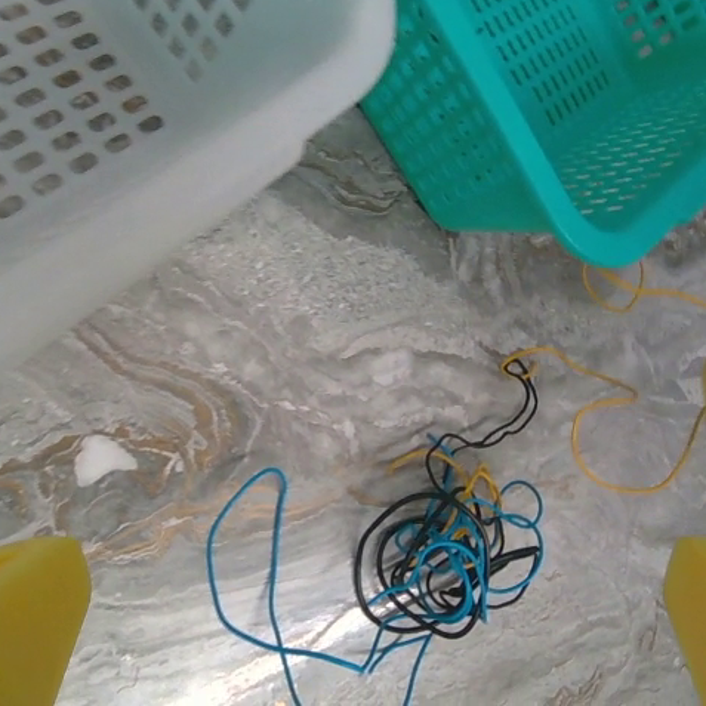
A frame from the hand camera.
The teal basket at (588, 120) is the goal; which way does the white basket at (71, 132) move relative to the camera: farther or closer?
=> Farther.
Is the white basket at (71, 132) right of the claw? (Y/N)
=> N.
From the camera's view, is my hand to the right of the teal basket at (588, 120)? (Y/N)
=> N.
